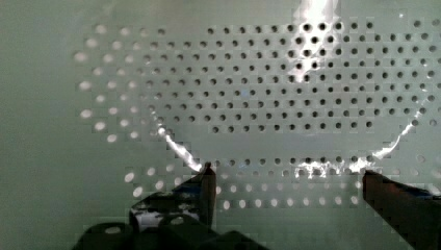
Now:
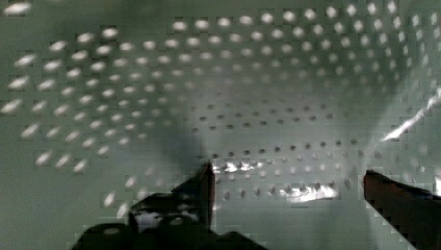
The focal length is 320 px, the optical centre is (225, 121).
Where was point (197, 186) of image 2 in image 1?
on the gripper
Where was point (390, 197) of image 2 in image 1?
on the gripper
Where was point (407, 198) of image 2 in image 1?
on the gripper
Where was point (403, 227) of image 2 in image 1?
on the gripper
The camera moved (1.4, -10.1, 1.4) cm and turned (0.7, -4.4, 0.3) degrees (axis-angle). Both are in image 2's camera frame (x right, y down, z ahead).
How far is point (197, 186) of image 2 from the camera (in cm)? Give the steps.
In image 1: it moves with the camera, so can't triangulate
Estimated depth ≈ 13.1 cm
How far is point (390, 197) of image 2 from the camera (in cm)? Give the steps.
In image 1: it moves with the camera, so can't triangulate
Estimated depth ≈ 14.7 cm
